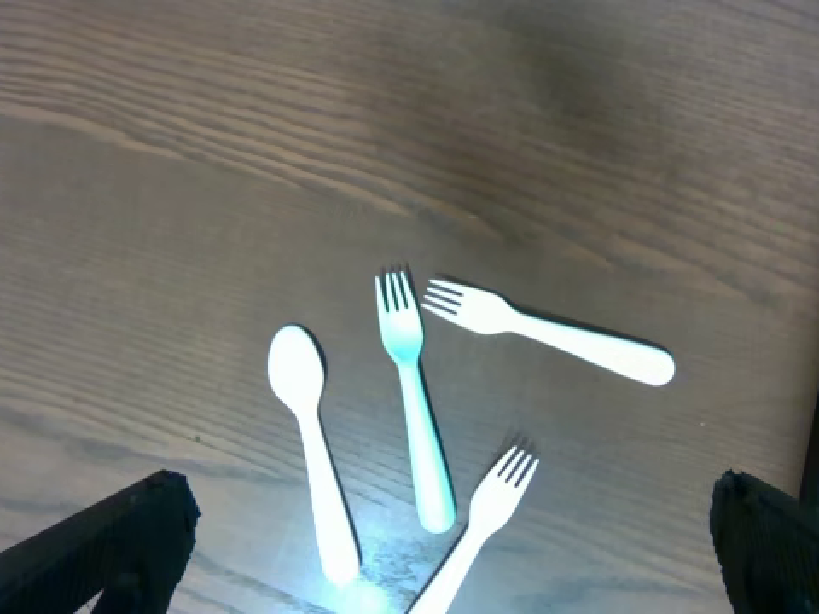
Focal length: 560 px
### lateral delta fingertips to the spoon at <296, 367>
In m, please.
left 0.094

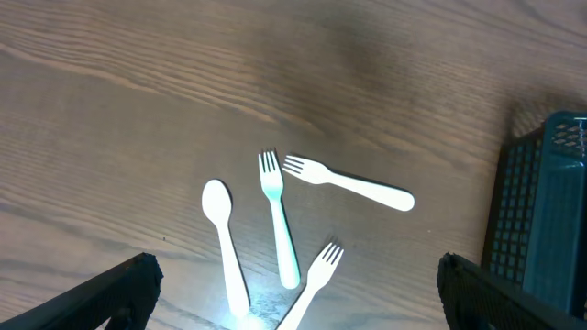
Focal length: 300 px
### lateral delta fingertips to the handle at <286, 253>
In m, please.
left 0.011

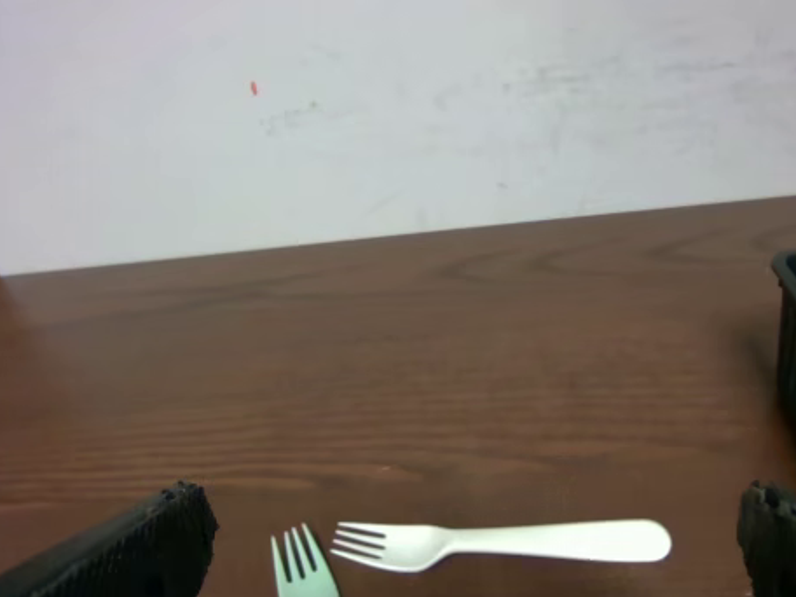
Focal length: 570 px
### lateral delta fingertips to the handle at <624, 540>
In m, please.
right 0.074

